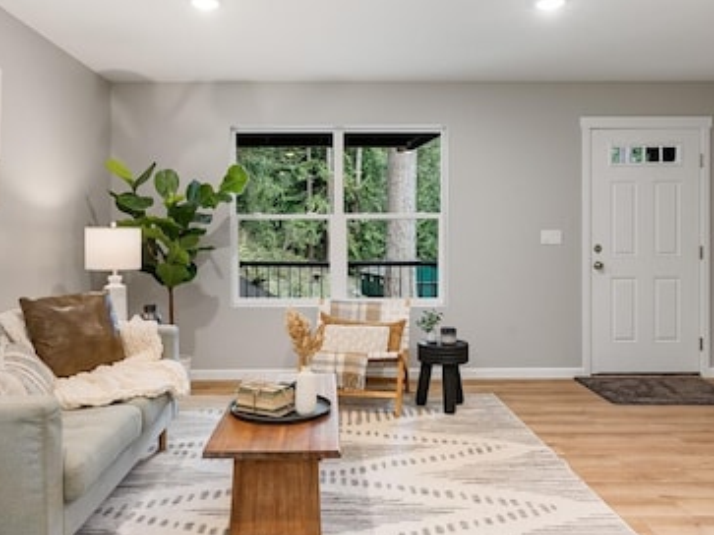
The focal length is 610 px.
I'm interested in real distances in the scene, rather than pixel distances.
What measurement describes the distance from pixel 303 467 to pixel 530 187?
3.48 meters

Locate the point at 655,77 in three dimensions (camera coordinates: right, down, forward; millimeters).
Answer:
(2432, -1554, 4986)

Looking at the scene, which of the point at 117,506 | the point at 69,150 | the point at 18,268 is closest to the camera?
the point at 117,506

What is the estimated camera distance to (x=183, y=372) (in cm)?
317

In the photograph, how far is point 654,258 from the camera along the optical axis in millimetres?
5182

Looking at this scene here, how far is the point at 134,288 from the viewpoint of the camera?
16.3 ft

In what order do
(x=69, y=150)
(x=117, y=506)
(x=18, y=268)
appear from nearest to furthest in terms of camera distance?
(x=117, y=506), (x=18, y=268), (x=69, y=150)

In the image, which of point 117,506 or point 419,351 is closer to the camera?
point 117,506

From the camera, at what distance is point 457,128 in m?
5.07

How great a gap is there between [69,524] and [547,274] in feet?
13.5

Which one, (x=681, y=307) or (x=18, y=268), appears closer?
(x=18, y=268)

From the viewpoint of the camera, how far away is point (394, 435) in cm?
366

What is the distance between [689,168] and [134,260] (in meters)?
4.49

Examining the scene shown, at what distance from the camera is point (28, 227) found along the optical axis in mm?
3608

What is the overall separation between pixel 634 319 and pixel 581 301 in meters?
0.48

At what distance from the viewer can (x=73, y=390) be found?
105 inches

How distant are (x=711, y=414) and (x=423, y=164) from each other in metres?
2.77

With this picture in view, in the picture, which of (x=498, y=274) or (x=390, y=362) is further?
(x=498, y=274)

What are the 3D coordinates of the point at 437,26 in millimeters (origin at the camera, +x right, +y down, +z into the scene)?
(486, -1466, 3651)

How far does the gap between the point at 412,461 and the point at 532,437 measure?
0.85 meters

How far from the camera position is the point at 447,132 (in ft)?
16.7

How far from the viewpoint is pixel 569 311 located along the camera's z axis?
5191 mm

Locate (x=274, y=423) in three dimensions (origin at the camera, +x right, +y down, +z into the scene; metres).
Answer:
(-0.35, 0.65, 2.57)
